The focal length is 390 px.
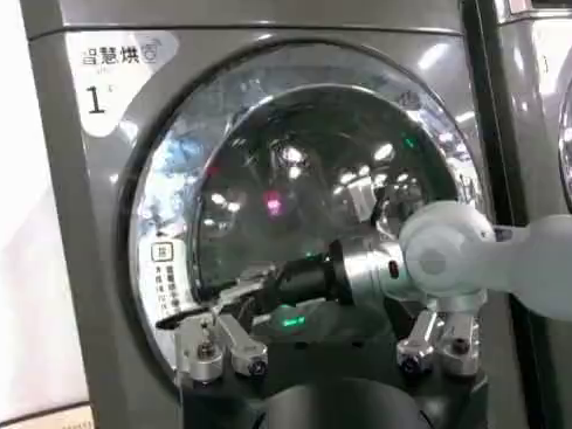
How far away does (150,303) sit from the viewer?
18.05 inches

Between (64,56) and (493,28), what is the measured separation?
0.687 m

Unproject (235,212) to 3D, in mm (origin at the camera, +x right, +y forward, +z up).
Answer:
(-65, 513, 3)

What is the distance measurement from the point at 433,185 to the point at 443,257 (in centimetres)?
26.2

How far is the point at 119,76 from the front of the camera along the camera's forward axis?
0.469 metres

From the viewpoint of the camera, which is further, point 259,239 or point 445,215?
point 259,239

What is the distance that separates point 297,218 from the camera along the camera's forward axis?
0.538m

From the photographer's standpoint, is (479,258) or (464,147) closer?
(479,258)

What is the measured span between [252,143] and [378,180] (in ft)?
0.651

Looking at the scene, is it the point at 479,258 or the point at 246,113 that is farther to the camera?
the point at 246,113

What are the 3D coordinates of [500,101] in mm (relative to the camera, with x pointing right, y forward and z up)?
(390, 682, 207)

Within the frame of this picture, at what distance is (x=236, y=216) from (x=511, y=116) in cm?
53.1

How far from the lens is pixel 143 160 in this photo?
0.473 meters

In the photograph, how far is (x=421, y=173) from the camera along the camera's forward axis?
1.947 ft

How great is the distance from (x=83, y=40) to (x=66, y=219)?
0.210 meters

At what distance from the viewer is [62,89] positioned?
0.460 metres

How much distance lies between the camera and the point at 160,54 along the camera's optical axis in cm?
48.2

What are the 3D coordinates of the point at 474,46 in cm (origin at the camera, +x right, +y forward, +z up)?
(34.1, 68.0, 30.5)

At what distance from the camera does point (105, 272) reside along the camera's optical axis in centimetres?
46.0

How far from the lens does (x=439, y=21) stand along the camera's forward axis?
0.640m

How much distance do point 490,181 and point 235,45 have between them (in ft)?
1.664
